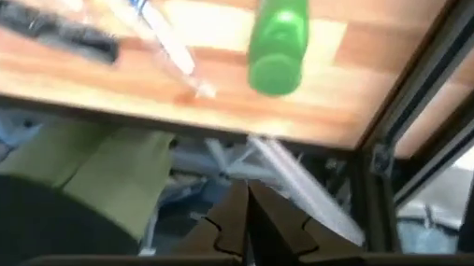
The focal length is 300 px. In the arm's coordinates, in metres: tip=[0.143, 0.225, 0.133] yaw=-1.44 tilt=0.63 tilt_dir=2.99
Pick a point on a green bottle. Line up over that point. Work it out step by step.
Green bottle: pixel (281, 27)
Going straight down, the gripper lands at: (265, 101)
Error right in the picture ≈ 0.002 m
Error up in the picture ≈ 0.024 m
Picture right, in the arm's axes = (cos(yaw), sin(yaw)) = (cos(-1.44), sin(-1.44)) = (0.130, -0.991)
Picture up, in the arm's axes = (-sin(yaw), cos(yaw)) = (0.991, 0.130)
Move = error right × picture right + error up × picture up = 0.002 × (0.130, -0.991) + 0.024 × (0.991, 0.130) = (0.024, 0.001) m
Goal = tip + move = (0.143, 0.225) + (0.024, 0.001) = (0.167, 0.226) m
Length of the move = √(0.024² + 0.001²) = 0.024 m
Already lined up (within 0.02 m)? 0.024 ≥ 0.02, so no
